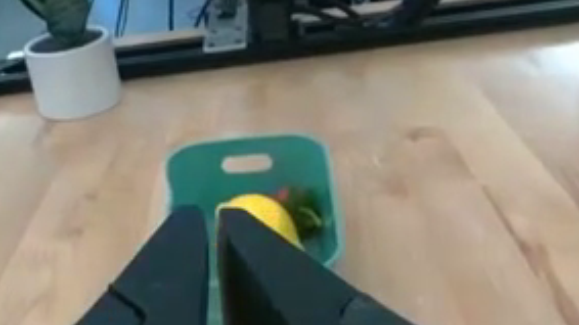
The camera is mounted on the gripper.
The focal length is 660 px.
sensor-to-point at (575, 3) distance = 75 cm
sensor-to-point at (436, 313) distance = 38 cm
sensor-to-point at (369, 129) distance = 57 cm
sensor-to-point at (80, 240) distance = 46 cm
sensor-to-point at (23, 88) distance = 75 cm
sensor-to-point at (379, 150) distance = 54 cm
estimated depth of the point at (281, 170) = 44 cm
